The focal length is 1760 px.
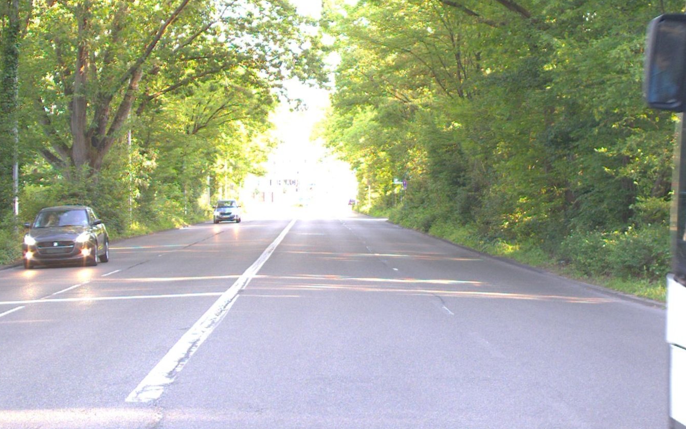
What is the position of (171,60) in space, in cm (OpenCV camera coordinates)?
(-770, -684, 7905)

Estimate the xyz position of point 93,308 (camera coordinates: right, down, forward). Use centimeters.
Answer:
(-345, 129, 2436)

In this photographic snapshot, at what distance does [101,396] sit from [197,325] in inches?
272

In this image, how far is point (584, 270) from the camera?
35.1 m

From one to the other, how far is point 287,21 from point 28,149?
31212 mm

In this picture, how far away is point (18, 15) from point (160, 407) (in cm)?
3723

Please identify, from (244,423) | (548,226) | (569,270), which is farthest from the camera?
(548,226)

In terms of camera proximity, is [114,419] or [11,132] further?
[11,132]

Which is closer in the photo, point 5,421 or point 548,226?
point 5,421

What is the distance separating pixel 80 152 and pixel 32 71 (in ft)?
57.9

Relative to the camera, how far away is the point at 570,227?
41210mm

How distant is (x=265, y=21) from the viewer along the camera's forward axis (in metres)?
79.8

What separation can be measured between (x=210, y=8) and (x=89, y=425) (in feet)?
180

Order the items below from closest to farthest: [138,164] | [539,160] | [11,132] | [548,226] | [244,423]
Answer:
[244,423] < [548,226] < [539,160] < [11,132] < [138,164]

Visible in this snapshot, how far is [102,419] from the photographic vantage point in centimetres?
1177

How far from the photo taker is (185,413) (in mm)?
12122

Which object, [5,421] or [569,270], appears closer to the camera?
[5,421]

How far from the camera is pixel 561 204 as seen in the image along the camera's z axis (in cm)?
4274

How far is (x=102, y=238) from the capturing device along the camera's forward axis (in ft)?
138

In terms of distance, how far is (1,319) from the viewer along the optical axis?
74.3 feet

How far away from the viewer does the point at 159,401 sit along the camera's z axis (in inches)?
506

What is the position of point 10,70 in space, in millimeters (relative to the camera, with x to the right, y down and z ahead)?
(-9192, -3948, 48507)

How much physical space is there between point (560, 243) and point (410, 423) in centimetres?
3080
